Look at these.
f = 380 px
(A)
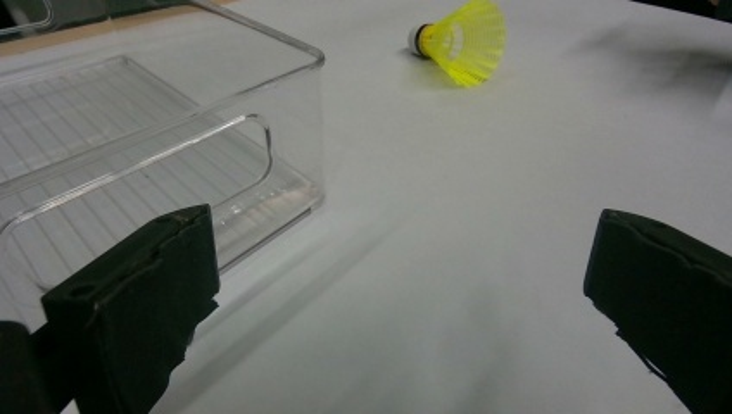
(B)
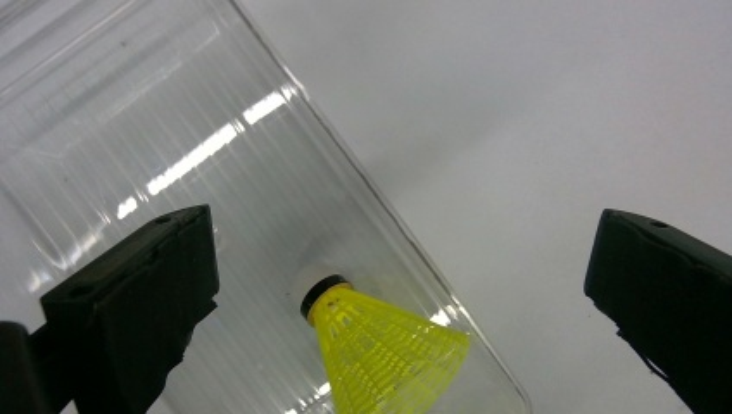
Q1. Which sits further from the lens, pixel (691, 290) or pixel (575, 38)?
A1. Pixel (575, 38)

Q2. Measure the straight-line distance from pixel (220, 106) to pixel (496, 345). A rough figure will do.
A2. Approximately 20 centimeters

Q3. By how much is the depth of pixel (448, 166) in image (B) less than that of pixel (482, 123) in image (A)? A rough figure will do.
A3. 6 centimeters

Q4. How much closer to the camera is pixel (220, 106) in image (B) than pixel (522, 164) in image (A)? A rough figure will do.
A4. 4 centimeters

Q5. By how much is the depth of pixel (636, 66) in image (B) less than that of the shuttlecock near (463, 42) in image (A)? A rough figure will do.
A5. 10 centimeters

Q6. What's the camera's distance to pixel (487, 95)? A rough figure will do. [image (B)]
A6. Approximately 20 centimeters

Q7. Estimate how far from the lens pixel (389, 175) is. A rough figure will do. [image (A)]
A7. Approximately 22 centimeters

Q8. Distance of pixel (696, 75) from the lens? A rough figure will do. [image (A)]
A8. Approximately 34 centimeters

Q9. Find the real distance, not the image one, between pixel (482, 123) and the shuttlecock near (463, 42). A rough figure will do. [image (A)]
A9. Approximately 8 centimeters

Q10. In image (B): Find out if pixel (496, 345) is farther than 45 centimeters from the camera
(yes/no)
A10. No

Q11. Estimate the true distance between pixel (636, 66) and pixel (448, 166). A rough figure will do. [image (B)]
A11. Approximately 12 centimeters

